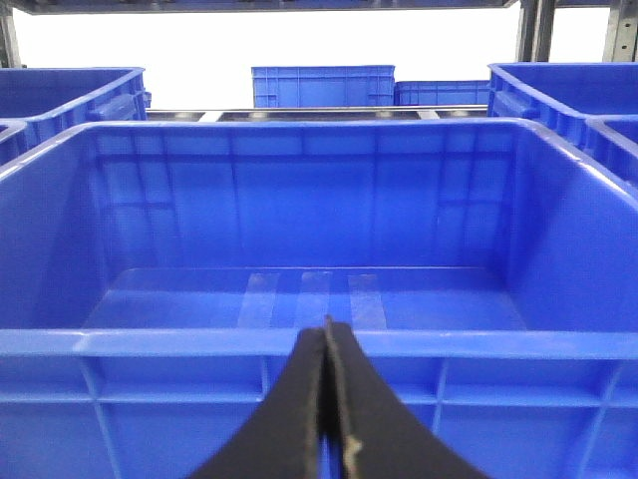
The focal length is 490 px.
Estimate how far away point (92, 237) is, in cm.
45.6
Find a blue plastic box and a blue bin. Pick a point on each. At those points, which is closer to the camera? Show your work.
Blue plastic box: pixel (280, 87), depth ~ 129.5 cm
Blue bin: pixel (171, 253), depth ~ 50.6 cm
Depths: 50.6 < 129.5
Closer to the camera: blue bin
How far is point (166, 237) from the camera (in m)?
0.498
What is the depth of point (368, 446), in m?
0.068
